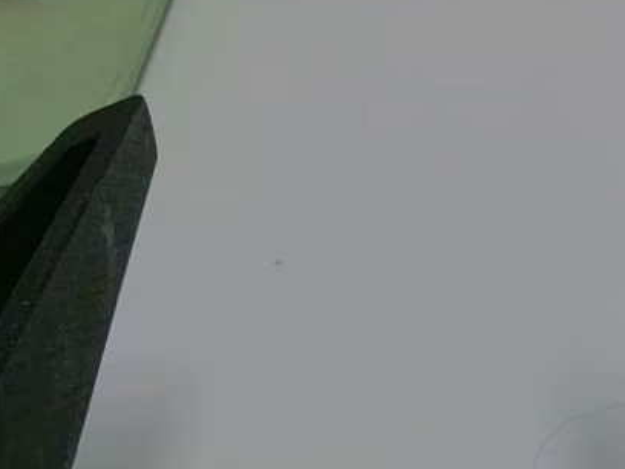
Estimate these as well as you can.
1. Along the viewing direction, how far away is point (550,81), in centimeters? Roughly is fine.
29 cm
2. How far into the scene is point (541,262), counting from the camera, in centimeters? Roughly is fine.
24 cm
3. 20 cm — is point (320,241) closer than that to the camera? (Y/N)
N
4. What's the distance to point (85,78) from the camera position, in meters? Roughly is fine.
0.31 m
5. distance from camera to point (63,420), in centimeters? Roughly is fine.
10 cm
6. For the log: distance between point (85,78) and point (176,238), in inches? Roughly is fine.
3 in
